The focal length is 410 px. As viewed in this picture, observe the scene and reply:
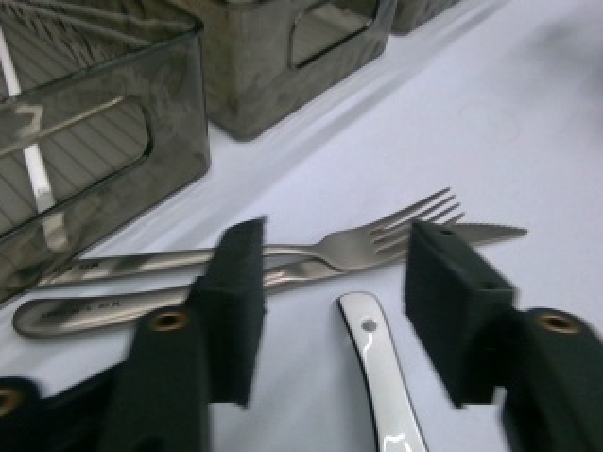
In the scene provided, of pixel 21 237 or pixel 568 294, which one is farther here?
pixel 568 294

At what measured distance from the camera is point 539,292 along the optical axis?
185 mm

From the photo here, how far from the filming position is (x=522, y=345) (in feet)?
0.22

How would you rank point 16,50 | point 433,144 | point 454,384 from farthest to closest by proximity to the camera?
point 16,50, point 433,144, point 454,384

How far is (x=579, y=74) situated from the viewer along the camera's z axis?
307 mm

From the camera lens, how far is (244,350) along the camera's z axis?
74 millimetres

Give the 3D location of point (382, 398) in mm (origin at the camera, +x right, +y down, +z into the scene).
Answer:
(29, 62, 147)

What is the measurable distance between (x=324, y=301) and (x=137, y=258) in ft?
0.27

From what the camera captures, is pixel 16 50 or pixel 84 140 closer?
pixel 84 140

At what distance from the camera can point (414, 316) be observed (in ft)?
0.32

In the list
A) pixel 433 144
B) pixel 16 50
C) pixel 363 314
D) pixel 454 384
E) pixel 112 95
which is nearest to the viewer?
pixel 454 384

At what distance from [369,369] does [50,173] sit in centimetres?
17.7

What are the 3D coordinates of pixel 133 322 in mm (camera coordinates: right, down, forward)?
(-66, 38, 159)

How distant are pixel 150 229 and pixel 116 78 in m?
0.07

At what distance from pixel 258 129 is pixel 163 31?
0.229 feet

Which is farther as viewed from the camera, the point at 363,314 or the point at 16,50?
the point at 16,50

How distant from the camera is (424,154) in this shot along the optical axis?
0.775 ft

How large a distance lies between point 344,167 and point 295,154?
0.03 meters

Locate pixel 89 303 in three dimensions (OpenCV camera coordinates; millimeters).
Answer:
(-83, 30, 159)

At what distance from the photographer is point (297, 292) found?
17.5 centimetres

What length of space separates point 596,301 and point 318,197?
0.14 meters

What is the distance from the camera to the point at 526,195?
8.77 inches

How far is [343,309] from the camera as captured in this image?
0.558 feet
